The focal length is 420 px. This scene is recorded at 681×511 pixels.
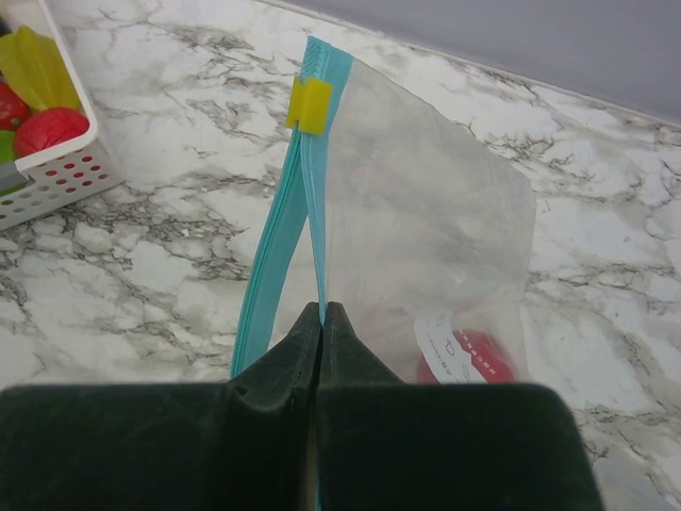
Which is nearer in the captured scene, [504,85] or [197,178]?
[197,178]

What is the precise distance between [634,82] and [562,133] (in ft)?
0.339

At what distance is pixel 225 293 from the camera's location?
0.374 metres

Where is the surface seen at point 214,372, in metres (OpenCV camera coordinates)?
(-0.108, 0.096, 0.350)

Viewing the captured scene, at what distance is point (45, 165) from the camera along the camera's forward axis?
31.9 centimetres

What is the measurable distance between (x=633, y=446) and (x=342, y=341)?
15.08 inches

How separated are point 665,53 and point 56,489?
58.2 cm

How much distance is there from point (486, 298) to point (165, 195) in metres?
0.325

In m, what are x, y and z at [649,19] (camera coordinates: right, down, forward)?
(0.300, -0.233, 0.405)

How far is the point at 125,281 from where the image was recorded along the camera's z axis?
14.54 inches

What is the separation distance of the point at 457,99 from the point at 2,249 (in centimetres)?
47.8

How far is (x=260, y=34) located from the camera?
48.1cm

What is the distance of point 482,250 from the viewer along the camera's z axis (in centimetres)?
41.3

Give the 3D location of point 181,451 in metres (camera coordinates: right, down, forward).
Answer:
(-0.013, 0.015, 0.032)

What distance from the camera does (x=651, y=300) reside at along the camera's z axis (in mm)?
405

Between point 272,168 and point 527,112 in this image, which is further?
point 527,112

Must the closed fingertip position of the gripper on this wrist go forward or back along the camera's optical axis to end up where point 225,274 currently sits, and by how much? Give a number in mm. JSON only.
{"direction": "forward", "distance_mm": 230}

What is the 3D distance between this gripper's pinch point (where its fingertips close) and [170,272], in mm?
272

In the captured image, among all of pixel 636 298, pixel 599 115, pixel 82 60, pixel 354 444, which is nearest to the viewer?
pixel 354 444

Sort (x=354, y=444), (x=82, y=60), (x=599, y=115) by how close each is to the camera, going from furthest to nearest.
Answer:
(x=599, y=115) > (x=82, y=60) > (x=354, y=444)

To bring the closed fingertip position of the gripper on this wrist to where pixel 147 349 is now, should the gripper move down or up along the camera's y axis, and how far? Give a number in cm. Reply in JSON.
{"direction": "down", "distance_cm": 5.8}

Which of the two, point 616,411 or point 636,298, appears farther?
point 636,298

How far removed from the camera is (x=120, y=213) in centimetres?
39.1

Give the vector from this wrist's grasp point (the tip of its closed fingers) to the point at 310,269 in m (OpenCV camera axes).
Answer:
(-0.025, -0.008, 0.238)

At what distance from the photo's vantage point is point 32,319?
0.352 metres

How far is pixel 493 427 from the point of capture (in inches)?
1.31

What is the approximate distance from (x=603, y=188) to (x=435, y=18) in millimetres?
266
